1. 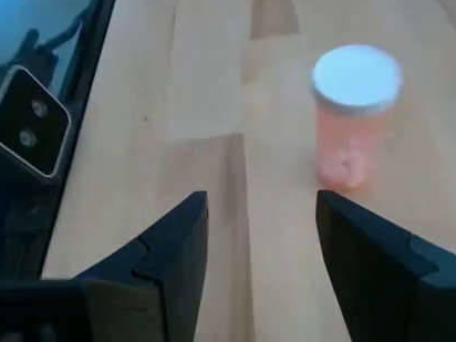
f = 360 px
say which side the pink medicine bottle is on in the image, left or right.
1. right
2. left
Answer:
1
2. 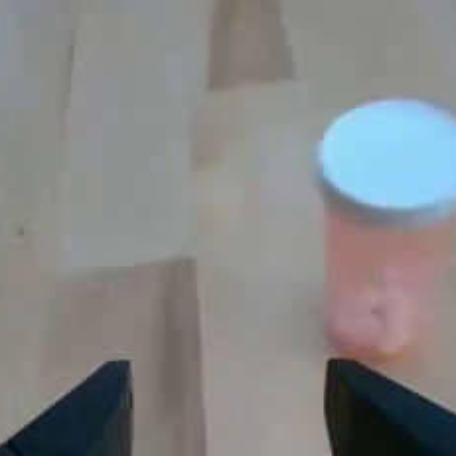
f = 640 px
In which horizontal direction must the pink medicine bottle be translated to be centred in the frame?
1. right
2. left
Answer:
2
